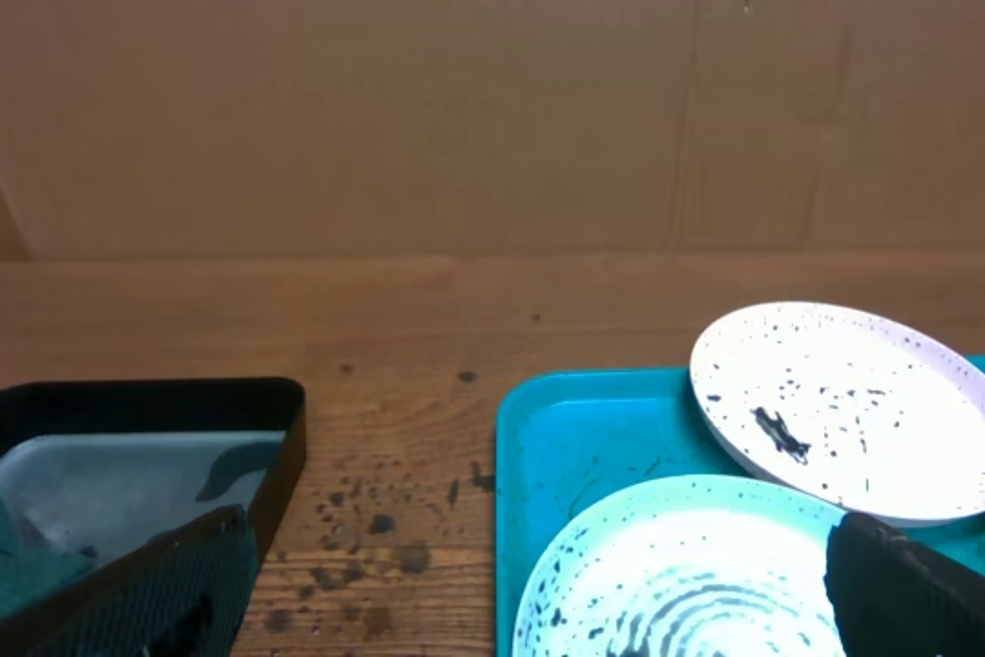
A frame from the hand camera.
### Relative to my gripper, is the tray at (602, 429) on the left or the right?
right

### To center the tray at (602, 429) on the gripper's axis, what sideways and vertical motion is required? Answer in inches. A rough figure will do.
1in to the right; 6in down

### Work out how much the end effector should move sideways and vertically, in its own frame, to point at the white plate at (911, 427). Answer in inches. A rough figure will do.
9in to the right; 5in down

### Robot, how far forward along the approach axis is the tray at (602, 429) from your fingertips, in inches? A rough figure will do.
9in

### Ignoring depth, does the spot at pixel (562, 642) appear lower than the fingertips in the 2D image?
yes

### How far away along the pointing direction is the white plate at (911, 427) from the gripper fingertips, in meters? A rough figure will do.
0.22m

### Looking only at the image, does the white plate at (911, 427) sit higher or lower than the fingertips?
higher

